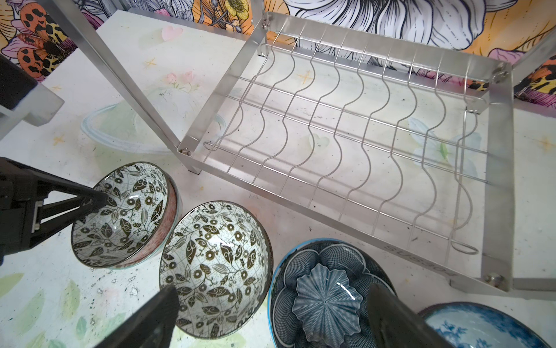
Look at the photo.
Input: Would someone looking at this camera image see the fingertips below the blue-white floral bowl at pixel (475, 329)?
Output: No
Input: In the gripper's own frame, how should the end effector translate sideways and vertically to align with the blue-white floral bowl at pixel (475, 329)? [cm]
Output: Right: 18.8cm, then down: 10.2cm
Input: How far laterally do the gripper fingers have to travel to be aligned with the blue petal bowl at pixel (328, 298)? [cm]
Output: Right: 6.4cm
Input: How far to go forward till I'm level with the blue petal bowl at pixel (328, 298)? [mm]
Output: 77mm
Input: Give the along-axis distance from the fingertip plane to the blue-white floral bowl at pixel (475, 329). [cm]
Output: 3.9cm
